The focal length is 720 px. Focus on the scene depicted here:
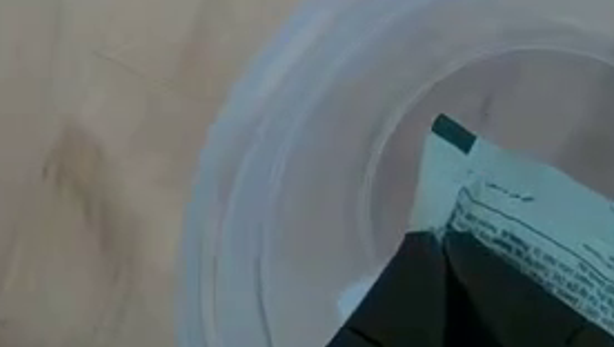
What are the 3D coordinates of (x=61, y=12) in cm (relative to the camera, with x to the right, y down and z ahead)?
(-4.8, -3.2, 14.5)

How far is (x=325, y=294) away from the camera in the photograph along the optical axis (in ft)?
0.50

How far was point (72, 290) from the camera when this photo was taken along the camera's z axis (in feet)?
0.51

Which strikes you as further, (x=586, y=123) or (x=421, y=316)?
(x=586, y=123)

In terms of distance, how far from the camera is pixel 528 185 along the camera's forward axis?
10.4 cm

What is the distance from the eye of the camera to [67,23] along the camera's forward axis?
14.5 centimetres

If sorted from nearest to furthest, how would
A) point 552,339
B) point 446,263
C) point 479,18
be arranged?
point 552,339 → point 446,263 → point 479,18

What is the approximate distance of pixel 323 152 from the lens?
0.14 metres

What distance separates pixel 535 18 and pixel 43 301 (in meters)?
0.12

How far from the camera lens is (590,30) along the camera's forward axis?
130 mm

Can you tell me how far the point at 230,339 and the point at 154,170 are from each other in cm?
3.8

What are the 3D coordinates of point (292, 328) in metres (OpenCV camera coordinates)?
(-0.003, 0.032, 0.153)

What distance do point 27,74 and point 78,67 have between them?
1.1 centimetres

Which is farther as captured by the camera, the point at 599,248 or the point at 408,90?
the point at 408,90

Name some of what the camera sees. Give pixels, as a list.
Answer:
- clear plastic cup (595,145)

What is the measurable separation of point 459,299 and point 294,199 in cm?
6.6

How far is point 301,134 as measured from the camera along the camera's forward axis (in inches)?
5.66

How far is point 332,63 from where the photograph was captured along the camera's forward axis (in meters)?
0.14
